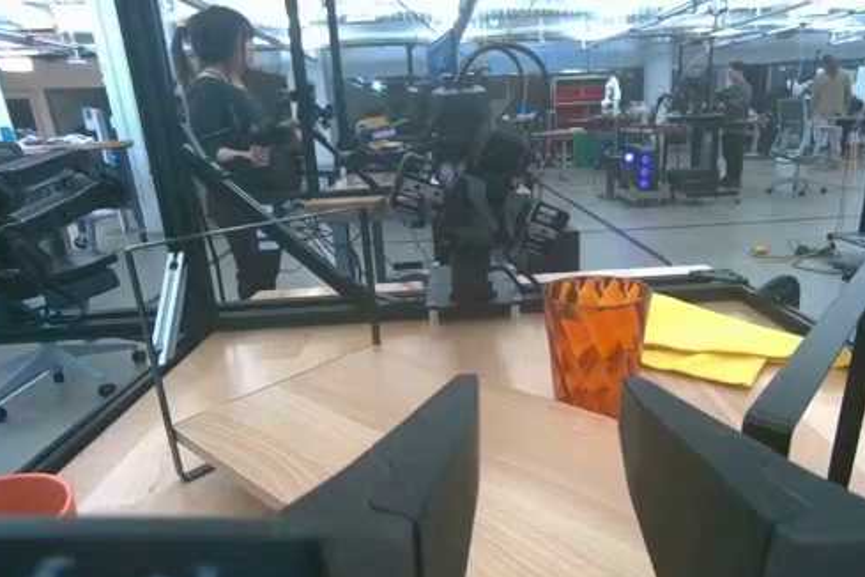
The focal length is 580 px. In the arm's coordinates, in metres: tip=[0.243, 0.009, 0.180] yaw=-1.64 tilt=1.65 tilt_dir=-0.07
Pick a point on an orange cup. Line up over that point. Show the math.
Orange cup: at (22, 494)
Going straight down, the gripper lands: below the picture
Error right in the picture: about -0.234 m
Error up in the picture: about 0.136 m
Picture right, in the arm's axes = (cos(yaw), sin(yaw)) = (cos(-1.64), sin(-1.64)) = (-0.069, -0.998)
Picture up, in the arm's axes = (-sin(yaw), cos(yaw)) = (0.998, -0.069)
Move = error right * picture right + error up * picture up = -0.234 * (-0.069, -0.998) + 0.136 * (0.998, -0.069) = (0.152, 0.224) m
New position = tip + move = (0.243, 0.009) + (0.152, 0.224) = (0.395, 0.233) m
Length of the move = sqrt(0.152^2 + 0.224^2) = 0.271 m
Lined up before moving (within 0.02 m)? 0.271 >= 0.02, so no
